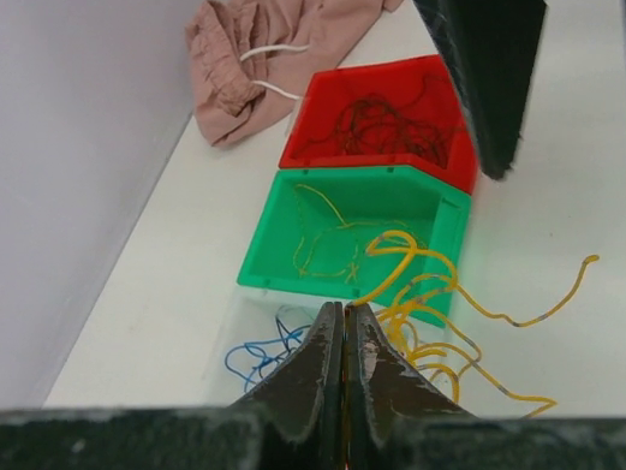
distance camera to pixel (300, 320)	47.3 centimeters
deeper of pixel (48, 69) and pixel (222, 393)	pixel (48, 69)
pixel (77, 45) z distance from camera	66.5 centimeters
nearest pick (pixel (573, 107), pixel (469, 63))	pixel (469, 63)
